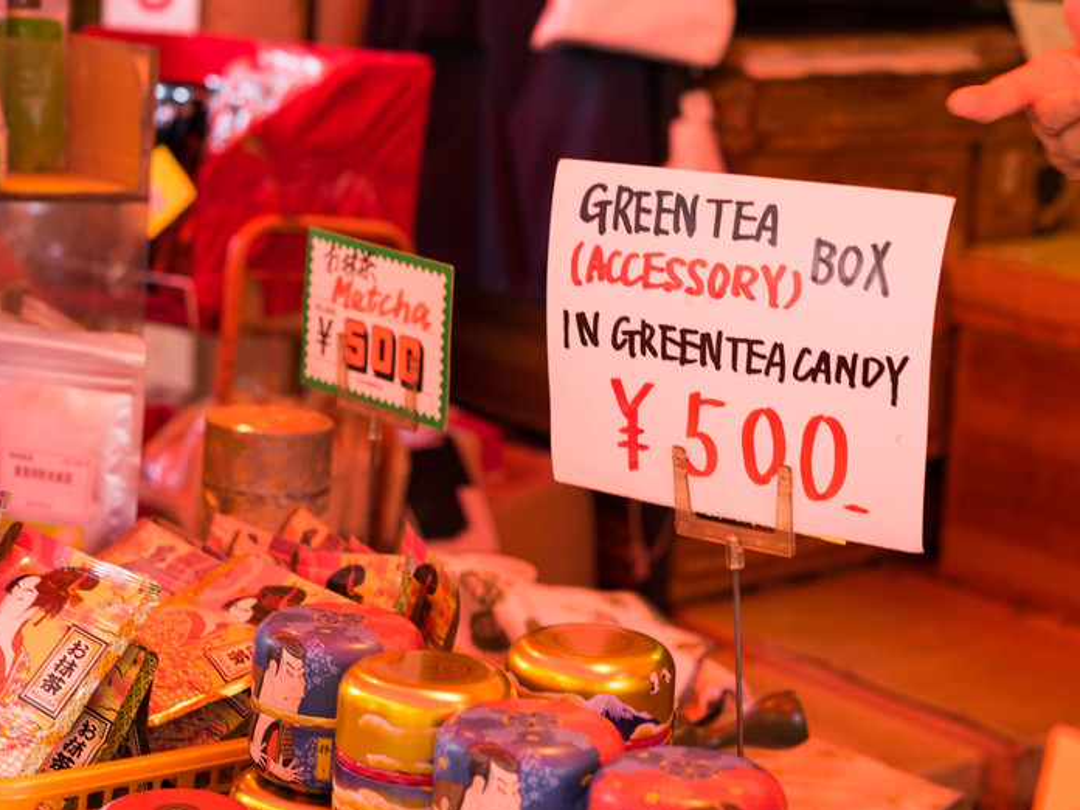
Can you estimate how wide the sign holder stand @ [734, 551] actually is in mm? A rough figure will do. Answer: 46 millimeters.
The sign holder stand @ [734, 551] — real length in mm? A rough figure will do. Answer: 122 millimeters.
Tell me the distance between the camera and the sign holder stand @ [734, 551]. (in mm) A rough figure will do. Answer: 984 millimeters.
